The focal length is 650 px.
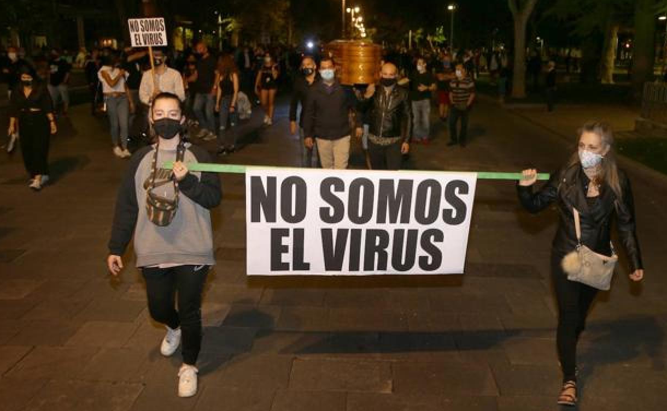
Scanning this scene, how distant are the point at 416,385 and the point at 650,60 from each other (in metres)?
23.4

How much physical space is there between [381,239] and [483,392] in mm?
1170

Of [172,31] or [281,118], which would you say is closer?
[281,118]

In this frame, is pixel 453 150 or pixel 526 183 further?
pixel 453 150

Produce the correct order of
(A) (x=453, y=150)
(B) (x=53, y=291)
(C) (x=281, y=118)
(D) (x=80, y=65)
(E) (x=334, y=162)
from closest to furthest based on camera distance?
(B) (x=53, y=291) < (E) (x=334, y=162) < (A) (x=453, y=150) < (C) (x=281, y=118) < (D) (x=80, y=65)

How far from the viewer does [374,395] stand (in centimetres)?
412

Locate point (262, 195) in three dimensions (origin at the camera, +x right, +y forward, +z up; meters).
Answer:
(-0.45, 4.16, 0.07)

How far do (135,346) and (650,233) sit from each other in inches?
243

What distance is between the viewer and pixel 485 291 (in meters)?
5.96

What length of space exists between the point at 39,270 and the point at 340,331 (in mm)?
3175

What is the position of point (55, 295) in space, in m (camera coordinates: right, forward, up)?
(-2.42, 5.68, -0.79)

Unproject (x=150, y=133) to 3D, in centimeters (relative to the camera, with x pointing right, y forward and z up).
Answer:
(-112, 401, 44)

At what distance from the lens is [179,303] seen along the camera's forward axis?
4.00m

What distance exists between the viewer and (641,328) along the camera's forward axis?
5.21 meters

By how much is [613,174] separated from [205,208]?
8.01ft

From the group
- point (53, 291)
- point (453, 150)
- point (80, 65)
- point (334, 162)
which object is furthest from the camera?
point (80, 65)

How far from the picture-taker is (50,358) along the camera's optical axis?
4518 mm

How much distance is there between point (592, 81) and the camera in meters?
40.8

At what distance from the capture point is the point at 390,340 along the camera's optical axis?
4.94 meters

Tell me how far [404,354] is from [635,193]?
7.00 meters

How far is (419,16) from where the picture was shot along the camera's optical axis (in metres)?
61.7

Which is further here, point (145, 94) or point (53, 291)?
point (145, 94)

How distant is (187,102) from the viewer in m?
21.4
